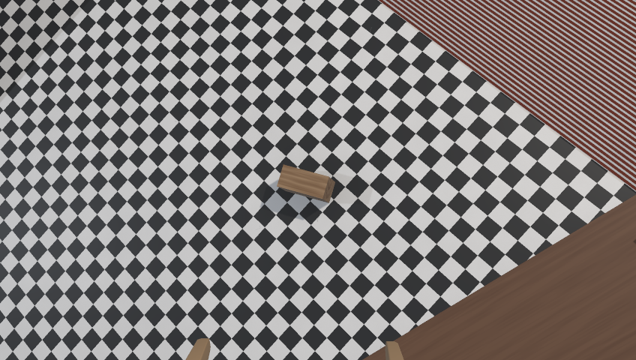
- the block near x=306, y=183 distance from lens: 41.4 centimetres
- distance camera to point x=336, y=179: 43.8 centimetres
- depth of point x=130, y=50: 50.4 centimetres
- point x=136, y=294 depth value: 46.0 centimetres
